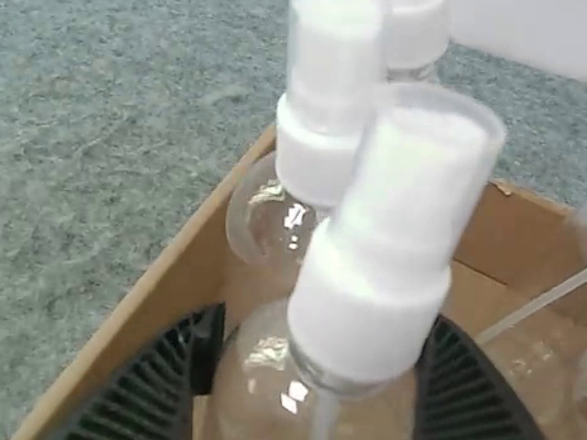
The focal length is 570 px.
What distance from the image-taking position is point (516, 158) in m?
0.352

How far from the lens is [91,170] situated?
290mm

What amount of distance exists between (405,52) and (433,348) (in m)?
0.094

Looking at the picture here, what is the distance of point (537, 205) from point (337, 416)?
17.6cm

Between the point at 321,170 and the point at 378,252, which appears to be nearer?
the point at 378,252

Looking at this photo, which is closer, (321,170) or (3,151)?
(321,170)

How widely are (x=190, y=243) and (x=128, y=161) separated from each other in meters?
0.115

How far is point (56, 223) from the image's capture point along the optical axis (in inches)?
10.48

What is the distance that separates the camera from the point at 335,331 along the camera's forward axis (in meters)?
0.101

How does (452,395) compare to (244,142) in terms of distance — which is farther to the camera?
(244,142)

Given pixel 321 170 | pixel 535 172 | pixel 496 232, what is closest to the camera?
pixel 321 170

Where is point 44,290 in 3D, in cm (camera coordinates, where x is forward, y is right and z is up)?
(24.4, -10.5, -2.9)

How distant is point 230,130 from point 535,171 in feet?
0.614

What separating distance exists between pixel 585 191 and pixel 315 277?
0.299 meters

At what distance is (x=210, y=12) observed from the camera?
1.318ft

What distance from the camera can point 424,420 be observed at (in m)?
0.096

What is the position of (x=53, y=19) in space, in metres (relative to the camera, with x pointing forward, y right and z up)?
(0.363, -0.152, 0.127)

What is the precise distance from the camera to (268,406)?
11.2 centimetres

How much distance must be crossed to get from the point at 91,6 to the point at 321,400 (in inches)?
13.73

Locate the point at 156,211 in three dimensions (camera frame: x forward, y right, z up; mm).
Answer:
(281, -67, 4)

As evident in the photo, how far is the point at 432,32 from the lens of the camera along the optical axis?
16.9 cm

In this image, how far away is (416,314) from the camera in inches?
3.92

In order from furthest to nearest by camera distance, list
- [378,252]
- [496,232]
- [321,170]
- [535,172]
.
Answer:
[535,172] → [496,232] → [321,170] → [378,252]
